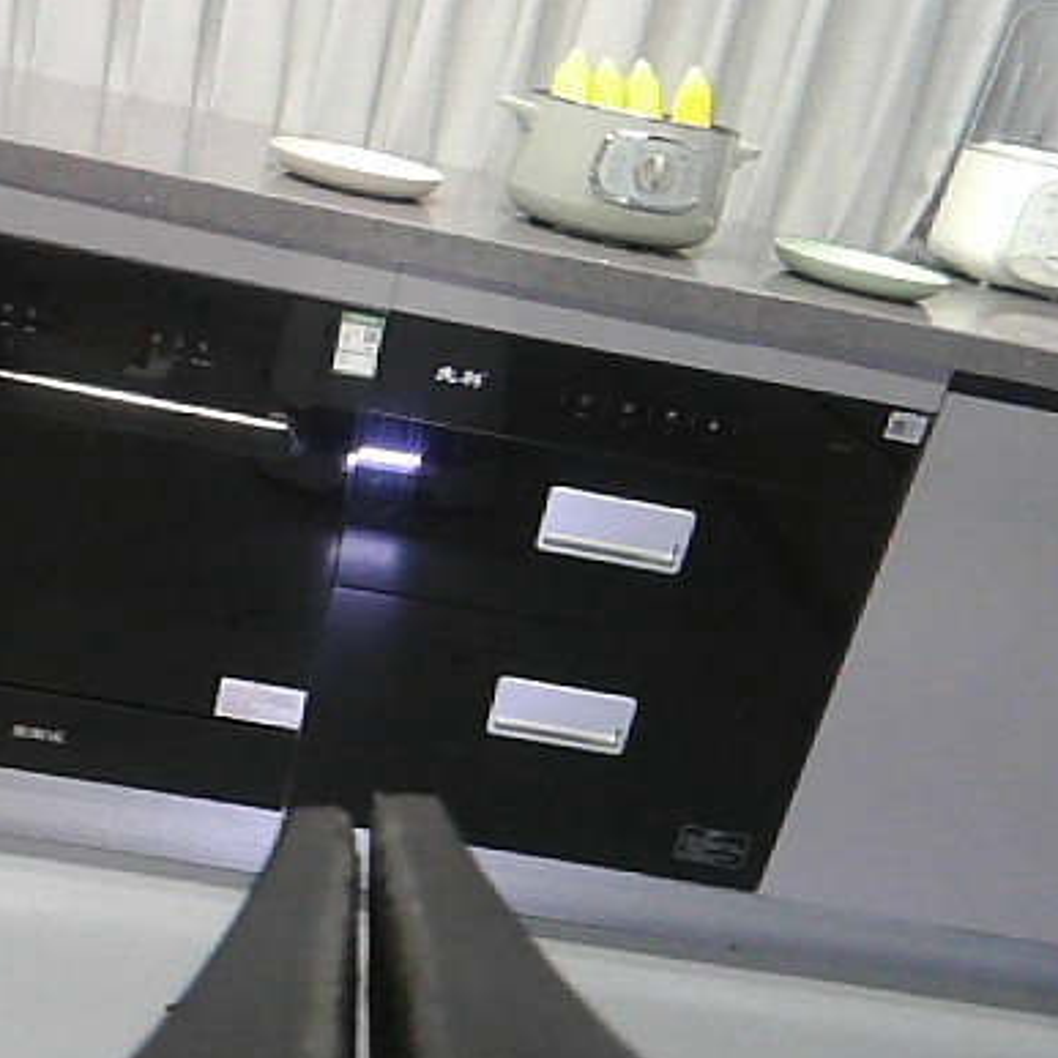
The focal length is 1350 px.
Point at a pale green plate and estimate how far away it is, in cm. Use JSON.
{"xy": [865, 272], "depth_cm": 146.9}
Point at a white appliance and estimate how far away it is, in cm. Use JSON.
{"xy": [1051, 148], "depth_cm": 180.7}
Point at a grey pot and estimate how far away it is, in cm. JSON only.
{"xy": [619, 179], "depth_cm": 141.1}
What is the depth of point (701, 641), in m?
1.529
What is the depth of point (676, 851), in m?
1.644
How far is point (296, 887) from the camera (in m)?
0.100
